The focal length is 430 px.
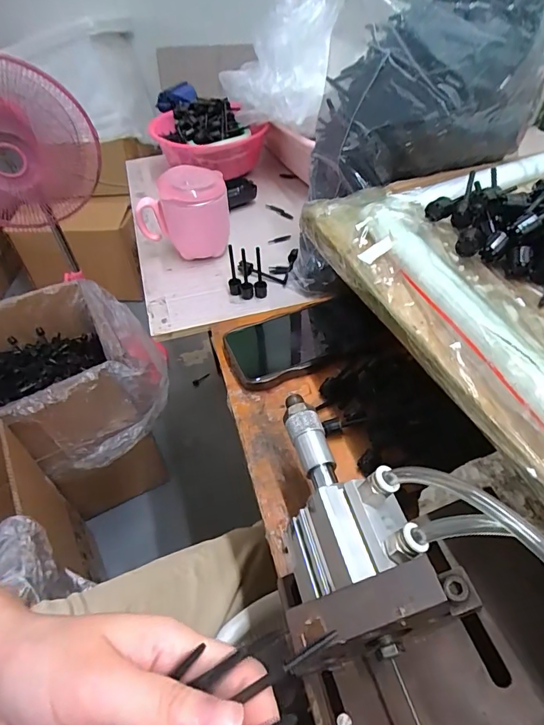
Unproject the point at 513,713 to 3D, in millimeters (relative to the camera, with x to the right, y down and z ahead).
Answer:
(115, 167, 205)

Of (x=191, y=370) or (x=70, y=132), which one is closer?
(x=70, y=132)

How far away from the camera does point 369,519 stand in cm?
22.4

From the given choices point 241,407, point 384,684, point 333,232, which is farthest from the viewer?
point 241,407

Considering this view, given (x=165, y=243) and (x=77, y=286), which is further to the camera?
(x=77, y=286)

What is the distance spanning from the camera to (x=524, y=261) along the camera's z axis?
27.1 cm

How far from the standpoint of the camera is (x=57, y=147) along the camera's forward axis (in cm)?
95.4

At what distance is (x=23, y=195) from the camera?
88.6 centimetres

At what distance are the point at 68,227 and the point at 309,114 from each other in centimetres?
116.1

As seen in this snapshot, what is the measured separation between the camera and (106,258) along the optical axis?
151.9 cm

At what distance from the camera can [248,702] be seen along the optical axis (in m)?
0.169

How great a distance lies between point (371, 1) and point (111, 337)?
2.313ft

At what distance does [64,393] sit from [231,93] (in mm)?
567

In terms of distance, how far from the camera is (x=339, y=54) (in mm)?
418

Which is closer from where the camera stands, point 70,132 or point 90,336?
point 70,132

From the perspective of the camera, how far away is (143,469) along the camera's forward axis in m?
1.094

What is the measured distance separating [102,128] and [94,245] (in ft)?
1.201

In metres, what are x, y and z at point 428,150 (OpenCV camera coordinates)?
(0.138, -0.186, 0.379)

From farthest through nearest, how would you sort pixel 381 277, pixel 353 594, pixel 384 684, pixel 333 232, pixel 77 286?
pixel 77 286, pixel 333 232, pixel 381 277, pixel 384 684, pixel 353 594

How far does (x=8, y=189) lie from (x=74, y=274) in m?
0.288

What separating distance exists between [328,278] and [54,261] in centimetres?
140.6

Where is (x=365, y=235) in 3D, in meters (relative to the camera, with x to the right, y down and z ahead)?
(0.068, -0.093, 0.315)

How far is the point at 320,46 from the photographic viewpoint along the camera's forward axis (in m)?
0.546
